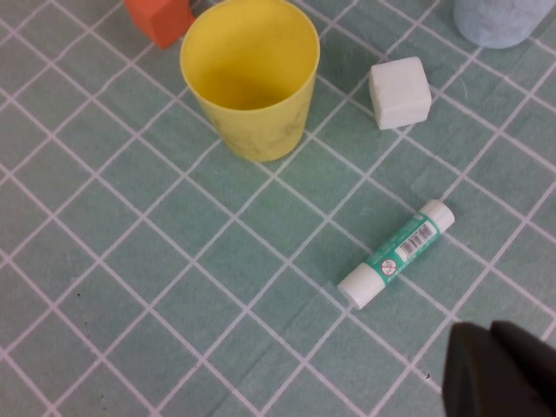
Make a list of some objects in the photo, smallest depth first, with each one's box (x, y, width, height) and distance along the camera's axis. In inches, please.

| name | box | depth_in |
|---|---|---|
| glue stick | [338, 200, 116, 109] | 12.4 |
| white cube | [369, 56, 63, 73] | 13.6 |
| yellow cup | [180, 0, 140, 162] | 14.0 |
| light blue cup | [453, 0, 103, 49] | 14.1 |
| orange block | [124, 0, 71, 49] | 15.2 |

